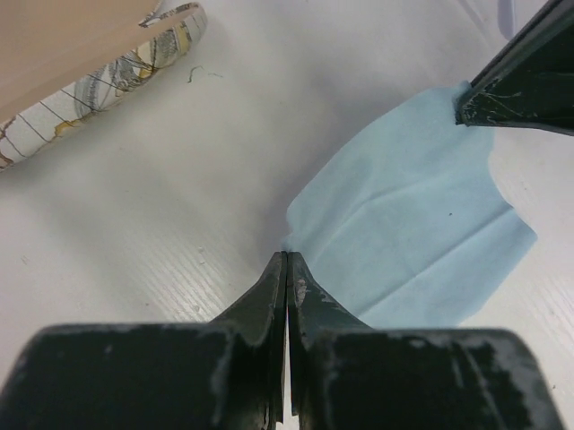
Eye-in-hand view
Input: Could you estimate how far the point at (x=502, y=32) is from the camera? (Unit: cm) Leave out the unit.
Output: 19.7
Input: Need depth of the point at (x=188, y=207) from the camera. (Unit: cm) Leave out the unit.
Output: 17.9
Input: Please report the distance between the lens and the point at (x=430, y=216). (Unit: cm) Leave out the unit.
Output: 19.2
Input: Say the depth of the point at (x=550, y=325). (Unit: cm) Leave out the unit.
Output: 20.0
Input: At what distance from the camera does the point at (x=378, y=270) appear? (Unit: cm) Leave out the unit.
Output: 18.9
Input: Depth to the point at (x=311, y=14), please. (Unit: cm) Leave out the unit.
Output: 18.6
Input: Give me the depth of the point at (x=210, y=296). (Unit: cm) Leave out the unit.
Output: 18.0
